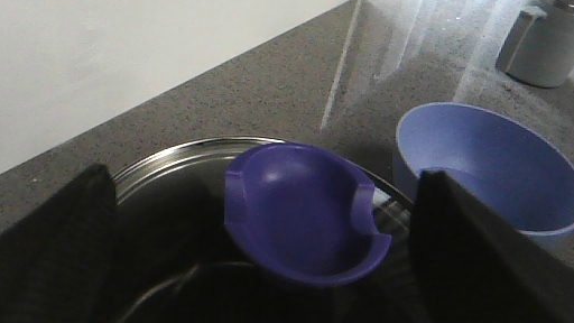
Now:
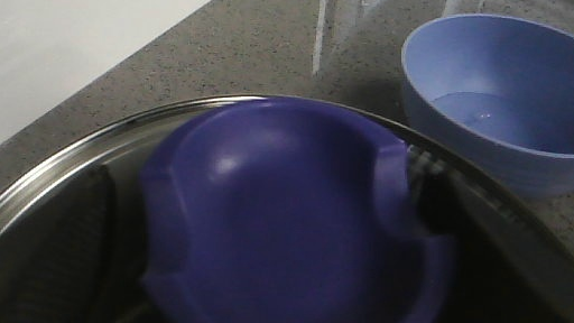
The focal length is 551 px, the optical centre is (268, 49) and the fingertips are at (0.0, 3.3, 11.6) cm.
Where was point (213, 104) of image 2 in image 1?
[258, 141]
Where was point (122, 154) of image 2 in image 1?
[195, 162]
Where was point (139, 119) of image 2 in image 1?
[206, 142]
